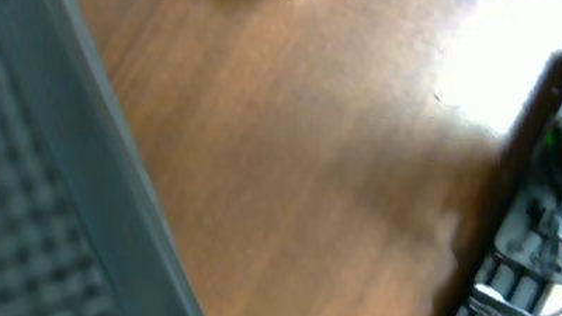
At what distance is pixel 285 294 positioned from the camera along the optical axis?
0.371 meters

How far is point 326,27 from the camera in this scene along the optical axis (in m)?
0.398

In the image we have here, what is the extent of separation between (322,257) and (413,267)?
0.251 ft

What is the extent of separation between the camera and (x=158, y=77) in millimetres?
384

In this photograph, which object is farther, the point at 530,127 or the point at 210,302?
the point at 530,127

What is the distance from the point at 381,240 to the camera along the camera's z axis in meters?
0.380

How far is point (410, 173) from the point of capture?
38.8 cm

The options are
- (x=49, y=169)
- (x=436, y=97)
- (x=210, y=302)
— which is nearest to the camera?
(x=49, y=169)

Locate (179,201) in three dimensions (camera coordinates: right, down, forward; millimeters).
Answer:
(-85, 36, 374)

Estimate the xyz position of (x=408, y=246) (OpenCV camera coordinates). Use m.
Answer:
(0.105, 0.074, 0.381)

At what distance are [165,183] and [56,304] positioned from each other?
0.407ft

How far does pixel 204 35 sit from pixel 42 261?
223 millimetres

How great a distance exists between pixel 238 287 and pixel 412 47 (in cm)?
25.0

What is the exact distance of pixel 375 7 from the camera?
40.3cm

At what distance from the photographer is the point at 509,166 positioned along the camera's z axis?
39.4 cm

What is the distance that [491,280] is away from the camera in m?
0.369

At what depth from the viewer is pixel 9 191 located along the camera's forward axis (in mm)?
336

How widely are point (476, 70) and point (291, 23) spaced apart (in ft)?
0.535

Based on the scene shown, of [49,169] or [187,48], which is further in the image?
[187,48]

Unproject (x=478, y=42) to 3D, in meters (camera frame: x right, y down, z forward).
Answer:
(0.168, -0.098, 0.405)

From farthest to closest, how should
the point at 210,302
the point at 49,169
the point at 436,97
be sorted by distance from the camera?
the point at 436,97
the point at 210,302
the point at 49,169

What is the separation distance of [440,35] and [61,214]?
0.343m

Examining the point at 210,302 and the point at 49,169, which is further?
the point at 210,302
